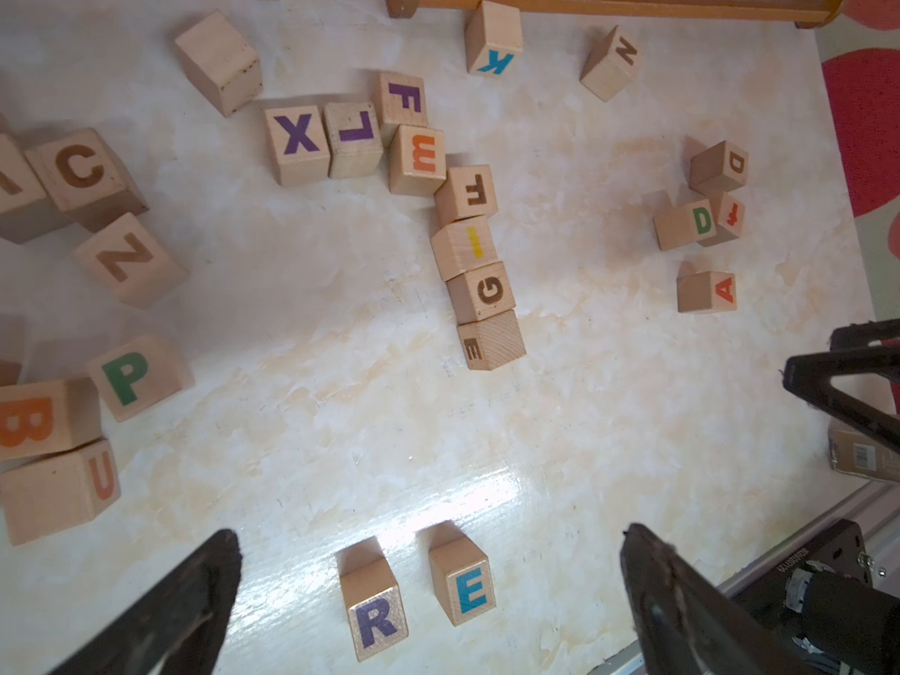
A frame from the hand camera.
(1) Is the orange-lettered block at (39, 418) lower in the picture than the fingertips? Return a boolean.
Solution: False
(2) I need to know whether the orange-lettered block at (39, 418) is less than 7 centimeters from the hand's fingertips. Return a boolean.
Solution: False
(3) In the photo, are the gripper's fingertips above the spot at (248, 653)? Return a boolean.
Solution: True
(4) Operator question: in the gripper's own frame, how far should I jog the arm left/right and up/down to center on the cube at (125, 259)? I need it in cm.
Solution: Left: 14.1 centimeters; up: 3.6 centimeters
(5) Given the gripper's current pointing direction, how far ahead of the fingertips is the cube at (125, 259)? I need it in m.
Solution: 0.111 meters
